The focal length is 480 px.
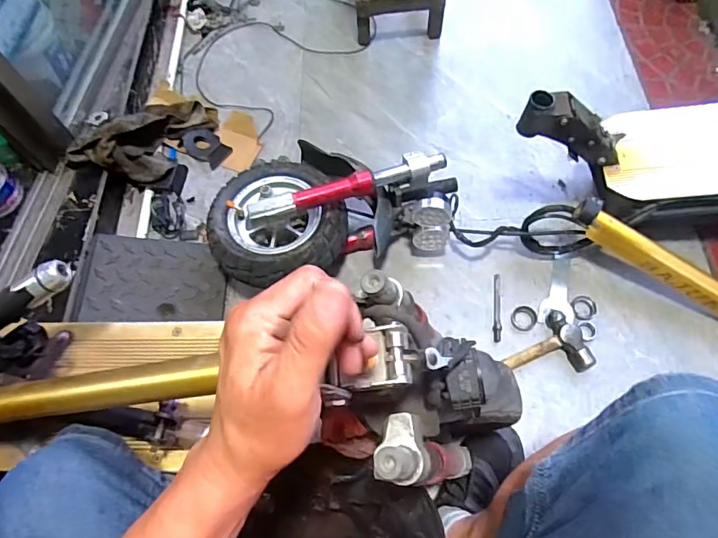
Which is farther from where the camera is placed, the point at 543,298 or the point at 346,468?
the point at 543,298

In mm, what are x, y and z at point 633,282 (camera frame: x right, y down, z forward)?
(523, 25, 905)

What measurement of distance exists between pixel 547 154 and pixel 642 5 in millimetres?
591

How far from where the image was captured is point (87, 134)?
38.48 inches

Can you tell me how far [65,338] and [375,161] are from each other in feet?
2.198

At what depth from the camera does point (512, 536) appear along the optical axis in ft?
1.470

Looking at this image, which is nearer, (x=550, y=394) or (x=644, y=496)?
(x=644, y=496)

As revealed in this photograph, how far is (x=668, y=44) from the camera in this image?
3.859ft

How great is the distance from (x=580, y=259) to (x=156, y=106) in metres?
0.959

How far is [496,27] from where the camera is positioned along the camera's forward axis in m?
1.222

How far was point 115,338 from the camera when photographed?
633 mm

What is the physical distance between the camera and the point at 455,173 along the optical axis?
1.018 meters

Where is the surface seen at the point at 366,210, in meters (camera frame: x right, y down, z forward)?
(0.016, -0.118, 0.950)

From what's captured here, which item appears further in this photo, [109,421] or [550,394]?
[550,394]

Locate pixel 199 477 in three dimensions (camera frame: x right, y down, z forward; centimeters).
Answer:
(-9.1, 11.9, 27.1)

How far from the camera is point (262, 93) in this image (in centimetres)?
115.5

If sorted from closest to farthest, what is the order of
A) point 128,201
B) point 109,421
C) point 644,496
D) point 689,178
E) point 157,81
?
point 644,496
point 109,421
point 689,178
point 128,201
point 157,81

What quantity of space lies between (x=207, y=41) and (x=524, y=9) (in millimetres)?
831

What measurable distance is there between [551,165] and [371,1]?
0.546 m

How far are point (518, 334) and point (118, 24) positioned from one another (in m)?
1.119

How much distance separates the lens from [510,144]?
1046 mm

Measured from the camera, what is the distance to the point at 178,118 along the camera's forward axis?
3.449 ft

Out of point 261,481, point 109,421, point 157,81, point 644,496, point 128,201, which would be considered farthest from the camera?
point 157,81
